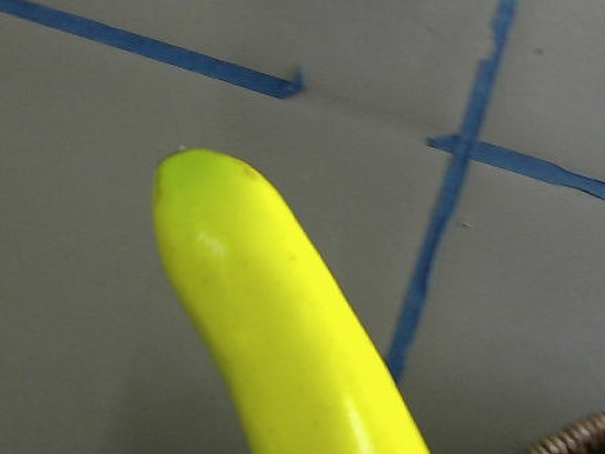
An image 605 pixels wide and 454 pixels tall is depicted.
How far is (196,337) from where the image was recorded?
1.033ft

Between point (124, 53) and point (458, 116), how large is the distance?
0.175 metres

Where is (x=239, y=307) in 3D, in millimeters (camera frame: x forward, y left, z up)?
(137, 14, -17)

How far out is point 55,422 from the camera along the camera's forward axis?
315 millimetres

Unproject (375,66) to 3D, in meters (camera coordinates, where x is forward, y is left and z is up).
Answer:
(0.325, -0.037, 0.081)

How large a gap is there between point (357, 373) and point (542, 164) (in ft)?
0.724

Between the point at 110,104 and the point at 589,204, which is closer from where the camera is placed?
the point at 589,204

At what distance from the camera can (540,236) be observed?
0.308 m

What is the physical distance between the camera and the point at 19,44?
34.0 cm

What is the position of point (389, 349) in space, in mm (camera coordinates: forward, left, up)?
(307, -42, -59)

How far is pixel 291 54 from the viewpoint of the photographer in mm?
329

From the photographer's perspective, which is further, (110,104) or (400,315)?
(110,104)

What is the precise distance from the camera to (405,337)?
307 mm

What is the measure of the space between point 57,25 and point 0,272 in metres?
0.133

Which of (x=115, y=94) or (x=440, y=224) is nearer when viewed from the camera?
(x=440, y=224)

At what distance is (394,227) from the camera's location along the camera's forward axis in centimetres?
31.4

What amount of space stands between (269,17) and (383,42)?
60mm

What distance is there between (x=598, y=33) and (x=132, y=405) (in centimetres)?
29.5

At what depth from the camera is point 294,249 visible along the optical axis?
0.147 meters

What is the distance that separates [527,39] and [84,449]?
299 mm

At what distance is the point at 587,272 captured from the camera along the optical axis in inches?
12.00
